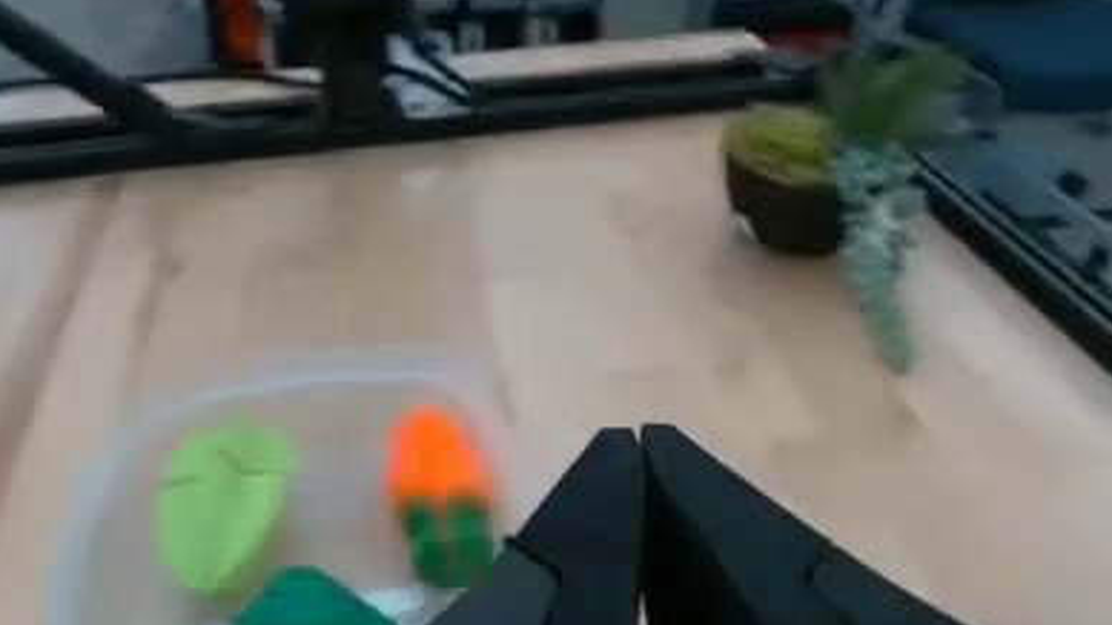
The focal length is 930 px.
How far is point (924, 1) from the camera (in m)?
2.01
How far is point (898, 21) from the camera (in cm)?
194.7
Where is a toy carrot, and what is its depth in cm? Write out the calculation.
Location: (439, 483)
Opposite edges: (388, 497), (494, 497)
Size in the image = 494 - 388 = 106 px
Real size: about 4.1 cm
Depth = focal length * real size / size in the image = 930 * 4.1 / 106 = 36.0 cm
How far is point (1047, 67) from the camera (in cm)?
174.1
